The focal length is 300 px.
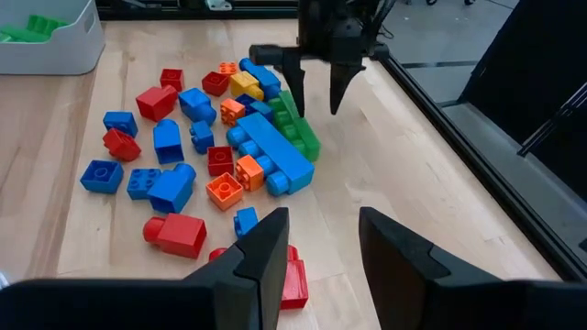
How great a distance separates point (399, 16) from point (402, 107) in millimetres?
3000

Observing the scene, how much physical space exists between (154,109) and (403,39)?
2741 mm

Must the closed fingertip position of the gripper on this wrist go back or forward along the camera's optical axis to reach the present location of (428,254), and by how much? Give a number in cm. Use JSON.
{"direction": "back", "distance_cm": 4.0}

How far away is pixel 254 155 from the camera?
390 millimetres

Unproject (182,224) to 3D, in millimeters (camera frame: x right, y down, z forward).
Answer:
(-115, 59, 305)

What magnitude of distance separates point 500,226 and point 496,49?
200.2cm

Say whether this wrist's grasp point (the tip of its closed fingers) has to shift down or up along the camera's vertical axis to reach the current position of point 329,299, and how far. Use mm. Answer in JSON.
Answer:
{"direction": "down", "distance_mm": 117}

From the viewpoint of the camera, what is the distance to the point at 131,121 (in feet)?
1.297

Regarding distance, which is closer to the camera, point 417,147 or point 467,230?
point 467,230

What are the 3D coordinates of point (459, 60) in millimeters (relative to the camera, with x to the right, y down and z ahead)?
(1403, -911, 2523)

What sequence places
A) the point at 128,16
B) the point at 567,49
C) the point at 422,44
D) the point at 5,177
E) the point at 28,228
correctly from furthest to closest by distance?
the point at 422,44 → the point at 567,49 → the point at 128,16 → the point at 5,177 → the point at 28,228

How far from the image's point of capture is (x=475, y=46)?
273.8 cm

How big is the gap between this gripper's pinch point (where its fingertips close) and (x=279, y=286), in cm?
3.2

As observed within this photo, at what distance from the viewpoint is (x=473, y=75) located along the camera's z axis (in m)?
2.077

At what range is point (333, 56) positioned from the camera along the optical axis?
0.329 metres

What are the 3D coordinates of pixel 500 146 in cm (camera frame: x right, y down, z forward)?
(126.9, -12.5, 182.2)

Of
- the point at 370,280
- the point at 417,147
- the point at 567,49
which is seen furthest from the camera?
the point at 567,49

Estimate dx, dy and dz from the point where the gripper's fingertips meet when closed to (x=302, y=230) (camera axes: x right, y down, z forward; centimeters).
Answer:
(-0.2, 5.7, 24.0)

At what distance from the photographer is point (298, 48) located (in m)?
0.373

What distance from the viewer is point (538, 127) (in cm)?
172.9

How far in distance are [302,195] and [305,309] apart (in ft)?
0.449

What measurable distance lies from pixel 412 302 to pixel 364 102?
49.6cm

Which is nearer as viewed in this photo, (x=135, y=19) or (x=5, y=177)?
(x=5, y=177)

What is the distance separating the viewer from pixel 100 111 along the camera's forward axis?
43.6 centimetres

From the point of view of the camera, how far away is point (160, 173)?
1.171 ft

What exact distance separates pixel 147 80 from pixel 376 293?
52.7 centimetres

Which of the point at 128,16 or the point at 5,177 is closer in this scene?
the point at 5,177
